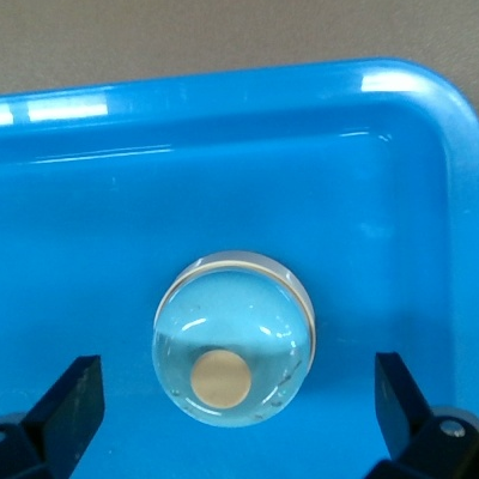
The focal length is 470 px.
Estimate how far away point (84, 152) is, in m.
0.185
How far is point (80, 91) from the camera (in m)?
0.152
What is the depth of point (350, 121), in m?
0.169
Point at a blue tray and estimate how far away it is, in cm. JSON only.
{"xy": [26, 214], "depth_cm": 19.2}
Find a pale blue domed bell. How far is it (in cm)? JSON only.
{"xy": [232, 340], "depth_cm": 15.5}
